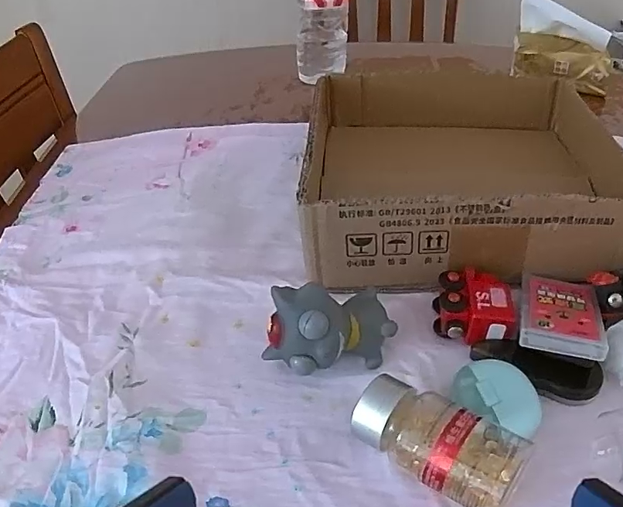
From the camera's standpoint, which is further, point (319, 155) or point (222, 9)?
point (222, 9)

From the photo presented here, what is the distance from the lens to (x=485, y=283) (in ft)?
1.217

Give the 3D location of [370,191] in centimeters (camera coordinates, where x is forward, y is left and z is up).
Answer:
(48.4, -4.9, 5.3)

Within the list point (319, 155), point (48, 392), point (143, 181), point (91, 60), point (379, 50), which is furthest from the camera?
point (91, 60)

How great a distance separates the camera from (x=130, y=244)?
0.468 meters

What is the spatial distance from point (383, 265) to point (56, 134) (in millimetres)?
515

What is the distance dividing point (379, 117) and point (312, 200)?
0.713ft

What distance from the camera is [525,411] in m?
0.298

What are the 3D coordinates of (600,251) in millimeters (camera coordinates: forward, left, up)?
(373, -203, 7)

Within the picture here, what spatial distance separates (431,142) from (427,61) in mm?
270

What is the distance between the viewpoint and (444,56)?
0.785 m

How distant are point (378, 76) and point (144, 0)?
1.099 m

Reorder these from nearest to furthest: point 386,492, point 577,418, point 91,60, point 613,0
1. point 386,492
2. point 577,418
3. point 613,0
4. point 91,60

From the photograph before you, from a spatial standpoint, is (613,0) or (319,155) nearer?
(319,155)

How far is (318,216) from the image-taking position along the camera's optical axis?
368 millimetres

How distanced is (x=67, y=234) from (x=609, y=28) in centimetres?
149.3

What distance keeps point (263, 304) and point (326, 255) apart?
0.192 feet

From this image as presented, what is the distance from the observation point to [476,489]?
0.251 metres

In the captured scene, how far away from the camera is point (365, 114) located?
57.6 centimetres

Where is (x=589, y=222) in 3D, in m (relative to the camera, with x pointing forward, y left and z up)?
(0.360, -0.187, 0.026)

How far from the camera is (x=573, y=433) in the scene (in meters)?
0.300

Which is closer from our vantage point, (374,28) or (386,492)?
(386,492)

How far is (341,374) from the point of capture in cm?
35.2
